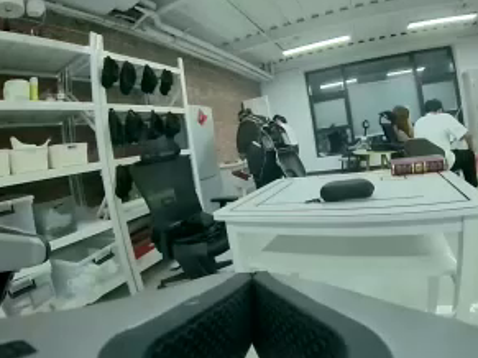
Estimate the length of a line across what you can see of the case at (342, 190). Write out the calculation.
Physical span ≈ 16.6 cm
Endpoints: (320, 193), (374, 187)
Span in the image = √((374 − 320)² + (193 − 187)²) = 54 px
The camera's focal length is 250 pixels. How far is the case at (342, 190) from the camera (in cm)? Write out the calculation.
Distance from the camera = focal length × physical span / span in the image = 250 × 16.6 / 54 = 76.9 cm
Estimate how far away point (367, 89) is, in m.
5.117
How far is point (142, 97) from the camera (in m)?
2.775
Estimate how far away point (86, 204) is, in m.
1.982
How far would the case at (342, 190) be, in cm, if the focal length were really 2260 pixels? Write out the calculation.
Distance from the camera = focal length × physical span / span in the image = 2260 × 16.6 / 54 = 694.7 cm
